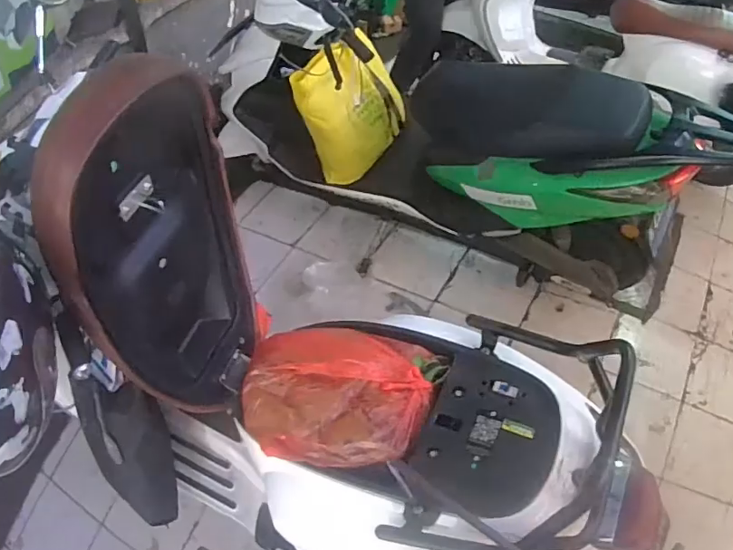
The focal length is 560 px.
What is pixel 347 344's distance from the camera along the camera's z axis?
90.2 centimetres

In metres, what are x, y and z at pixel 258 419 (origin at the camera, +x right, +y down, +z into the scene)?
(-0.173, 0.211, 0.834)

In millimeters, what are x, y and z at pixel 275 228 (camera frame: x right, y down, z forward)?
(-378, -195, 2284)

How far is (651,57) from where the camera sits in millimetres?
1950

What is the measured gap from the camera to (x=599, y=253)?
5.278ft

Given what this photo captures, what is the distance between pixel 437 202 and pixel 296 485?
3.484 feet

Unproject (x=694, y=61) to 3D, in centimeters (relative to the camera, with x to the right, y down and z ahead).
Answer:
(129.2, -98.0, 196.4)

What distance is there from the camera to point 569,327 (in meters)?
1.78

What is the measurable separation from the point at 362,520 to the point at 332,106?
1.24m

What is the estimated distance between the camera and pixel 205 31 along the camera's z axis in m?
2.64

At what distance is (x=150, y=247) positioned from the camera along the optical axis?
0.79 meters

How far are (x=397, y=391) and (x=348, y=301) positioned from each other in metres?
0.94

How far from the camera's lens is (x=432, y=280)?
197.0 centimetres

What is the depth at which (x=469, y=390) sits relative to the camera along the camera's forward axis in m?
0.82

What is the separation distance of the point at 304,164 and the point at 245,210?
0.56 meters

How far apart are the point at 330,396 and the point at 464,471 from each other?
236 millimetres

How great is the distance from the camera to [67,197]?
55.7 cm
